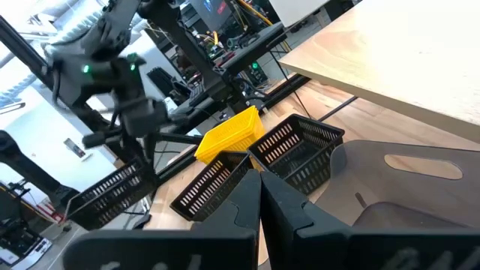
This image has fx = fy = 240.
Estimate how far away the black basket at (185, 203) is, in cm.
46.1
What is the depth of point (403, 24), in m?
0.22
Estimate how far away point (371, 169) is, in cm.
24.3
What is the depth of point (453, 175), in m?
0.25
